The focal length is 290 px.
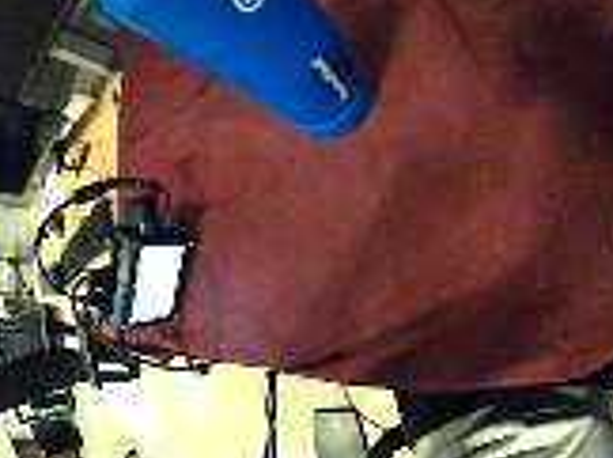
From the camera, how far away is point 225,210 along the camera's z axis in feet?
1.28

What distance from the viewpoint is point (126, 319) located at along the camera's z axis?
0.34 metres

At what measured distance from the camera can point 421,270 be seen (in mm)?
286

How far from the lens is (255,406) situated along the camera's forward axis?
55.12 inches

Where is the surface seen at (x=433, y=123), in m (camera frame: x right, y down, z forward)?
(0.127, -0.101, 0.269)

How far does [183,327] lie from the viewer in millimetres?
445

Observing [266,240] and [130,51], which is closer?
[266,240]

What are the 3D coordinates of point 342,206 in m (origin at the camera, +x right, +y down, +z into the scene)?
(0.039, -0.024, 0.317)

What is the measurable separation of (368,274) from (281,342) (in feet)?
0.48

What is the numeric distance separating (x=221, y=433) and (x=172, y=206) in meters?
1.72

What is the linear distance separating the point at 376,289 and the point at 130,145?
1.647ft

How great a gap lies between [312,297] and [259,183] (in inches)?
6.00

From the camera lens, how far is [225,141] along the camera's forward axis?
1.258ft

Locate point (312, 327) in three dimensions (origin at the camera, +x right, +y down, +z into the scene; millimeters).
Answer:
(8, 116, 343)

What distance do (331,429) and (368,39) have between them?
53.6 centimetres

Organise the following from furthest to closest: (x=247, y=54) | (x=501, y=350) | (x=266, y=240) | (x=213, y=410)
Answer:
(x=213, y=410) → (x=266, y=240) → (x=501, y=350) → (x=247, y=54)

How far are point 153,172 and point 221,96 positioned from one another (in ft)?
0.62

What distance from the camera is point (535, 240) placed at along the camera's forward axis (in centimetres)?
23.6

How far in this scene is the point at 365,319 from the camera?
314 millimetres

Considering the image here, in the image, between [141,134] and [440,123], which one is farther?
[141,134]

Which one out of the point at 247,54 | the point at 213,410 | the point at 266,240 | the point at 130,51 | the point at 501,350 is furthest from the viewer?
the point at 213,410

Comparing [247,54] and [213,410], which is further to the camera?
[213,410]

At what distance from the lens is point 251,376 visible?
1396mm
